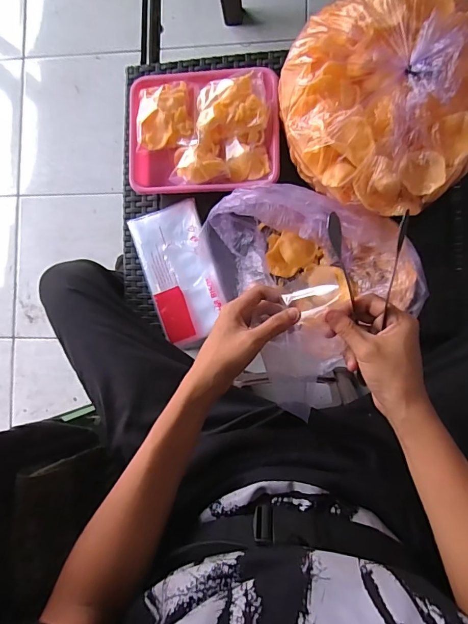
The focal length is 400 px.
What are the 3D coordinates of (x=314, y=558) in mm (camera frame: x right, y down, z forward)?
(57, 175, 286)

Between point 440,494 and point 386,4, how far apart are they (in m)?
0.546

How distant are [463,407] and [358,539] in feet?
0.723

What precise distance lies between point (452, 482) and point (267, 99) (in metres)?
0.530

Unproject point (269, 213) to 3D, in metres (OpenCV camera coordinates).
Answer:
(0.050, -0.136, 0.557)

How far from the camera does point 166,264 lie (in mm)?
611

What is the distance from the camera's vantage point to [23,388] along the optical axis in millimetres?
1120

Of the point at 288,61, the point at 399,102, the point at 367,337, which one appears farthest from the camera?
the point at 288,61

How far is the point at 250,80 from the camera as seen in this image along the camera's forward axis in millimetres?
569

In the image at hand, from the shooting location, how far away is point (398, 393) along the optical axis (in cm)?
36.3

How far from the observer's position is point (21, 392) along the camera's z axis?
1119 mm

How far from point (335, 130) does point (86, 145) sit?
2.832 feet

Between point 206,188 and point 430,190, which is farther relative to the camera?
point 206,188

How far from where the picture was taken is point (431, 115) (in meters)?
0.476

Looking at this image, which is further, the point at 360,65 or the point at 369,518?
the point at 360,65

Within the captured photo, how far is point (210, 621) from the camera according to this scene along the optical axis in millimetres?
254

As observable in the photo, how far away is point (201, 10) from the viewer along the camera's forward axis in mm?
1097

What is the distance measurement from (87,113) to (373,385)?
3.586 ft

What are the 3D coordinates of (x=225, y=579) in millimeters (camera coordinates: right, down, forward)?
(-7, 202, 304)

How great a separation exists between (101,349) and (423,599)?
42.4 centimetres

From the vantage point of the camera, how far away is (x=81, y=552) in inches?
14.00

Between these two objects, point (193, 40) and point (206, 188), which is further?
point (193, 40)

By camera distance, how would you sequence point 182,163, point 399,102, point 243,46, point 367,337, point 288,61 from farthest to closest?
point 243,46 > point 182,163 > point 288,61 > point 399,102 > point 367,337
